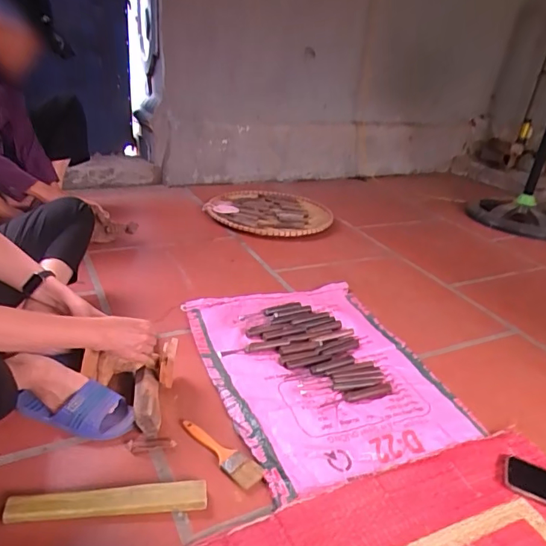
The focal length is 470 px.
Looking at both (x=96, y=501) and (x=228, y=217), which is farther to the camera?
(x=228, y=217)

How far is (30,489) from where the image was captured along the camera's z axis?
27.72 inches

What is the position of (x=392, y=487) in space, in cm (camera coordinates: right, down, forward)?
(19.7, 35.4, 77.2)

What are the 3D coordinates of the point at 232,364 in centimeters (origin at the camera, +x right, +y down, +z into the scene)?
(-8.7, 19.9, 101.2)

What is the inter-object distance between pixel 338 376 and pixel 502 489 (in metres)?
0.360

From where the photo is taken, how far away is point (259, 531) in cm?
68.8

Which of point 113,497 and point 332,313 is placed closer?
point 113,497

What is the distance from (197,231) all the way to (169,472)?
944 millimetres

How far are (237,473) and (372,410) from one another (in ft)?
1.002

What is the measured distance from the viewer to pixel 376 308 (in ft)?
4.619

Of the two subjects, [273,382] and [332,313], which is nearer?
[273,382]

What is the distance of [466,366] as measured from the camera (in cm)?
111.4

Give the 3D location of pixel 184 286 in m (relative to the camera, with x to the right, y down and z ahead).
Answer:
(-0.243, 0.037, 1.277)

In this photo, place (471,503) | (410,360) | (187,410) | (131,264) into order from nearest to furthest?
(471,503) → (187,410) → (410,360) → (131,264)

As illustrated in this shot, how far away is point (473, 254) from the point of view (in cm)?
167.0

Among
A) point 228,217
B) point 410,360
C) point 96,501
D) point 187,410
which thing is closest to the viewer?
point 96,501

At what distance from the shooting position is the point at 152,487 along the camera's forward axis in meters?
0.711

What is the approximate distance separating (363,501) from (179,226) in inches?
42.39

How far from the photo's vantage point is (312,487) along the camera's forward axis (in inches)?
29.93

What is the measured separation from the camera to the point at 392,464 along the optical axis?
82.2 centimetres

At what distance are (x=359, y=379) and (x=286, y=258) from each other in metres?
0.578

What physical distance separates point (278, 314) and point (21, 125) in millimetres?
903

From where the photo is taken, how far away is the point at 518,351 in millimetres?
1167
